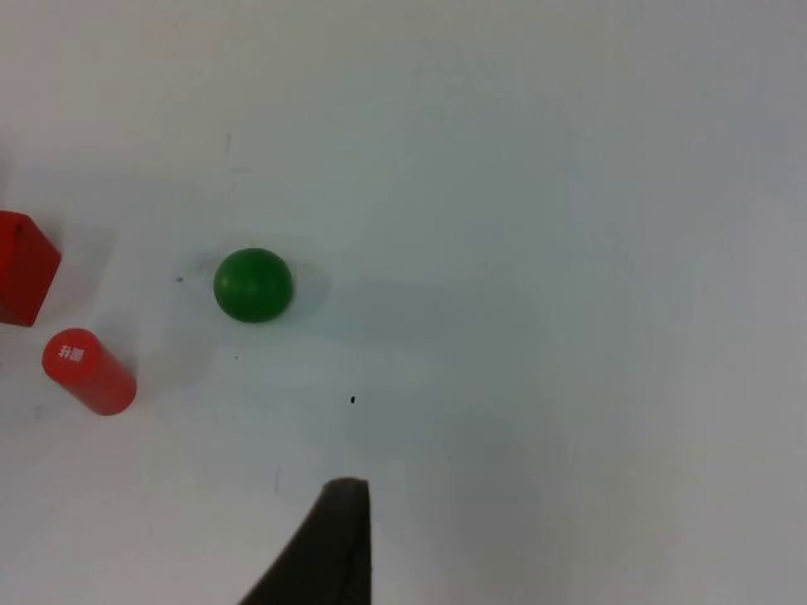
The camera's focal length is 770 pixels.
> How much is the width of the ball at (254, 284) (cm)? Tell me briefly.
The width across the ball at (254, 284) works out to 4.5 cm.
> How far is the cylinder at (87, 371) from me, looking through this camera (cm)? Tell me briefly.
The depth of the cylinder at (87, 371) is 38.5 cm.
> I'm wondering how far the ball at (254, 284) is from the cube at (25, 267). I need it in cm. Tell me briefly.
The estimated distance from the ball at (254, 284) to the cube at (25, 267) is 13.2 cm.
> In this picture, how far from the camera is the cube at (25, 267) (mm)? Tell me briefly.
The depth of the cube at (25, 267) is 443 mm.
